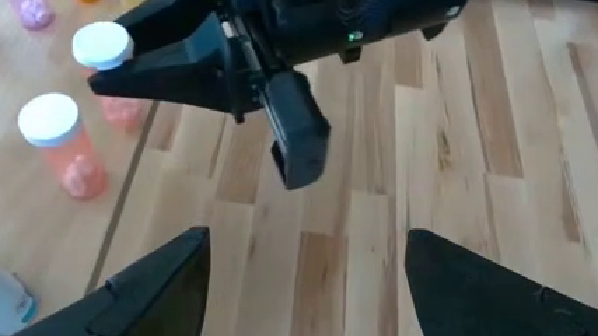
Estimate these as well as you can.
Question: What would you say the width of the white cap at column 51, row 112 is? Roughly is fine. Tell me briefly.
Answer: That'd be about 26 mm.

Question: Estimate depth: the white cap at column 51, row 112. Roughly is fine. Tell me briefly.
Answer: Close to 206 mm.

